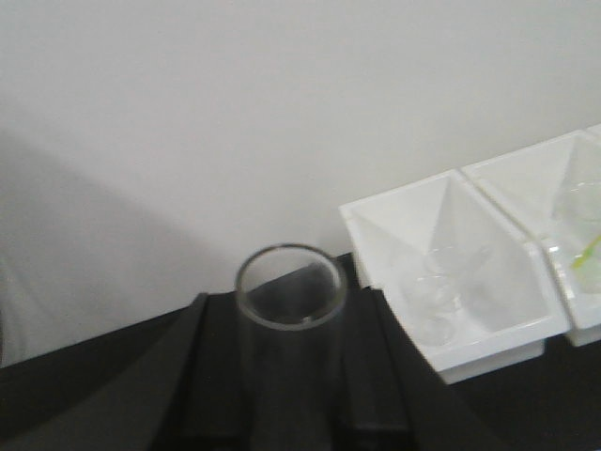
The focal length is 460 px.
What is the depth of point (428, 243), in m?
0.618
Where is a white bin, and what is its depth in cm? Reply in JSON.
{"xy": [510, 310], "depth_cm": 46.3}
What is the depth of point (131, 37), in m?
0.532
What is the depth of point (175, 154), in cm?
60.1
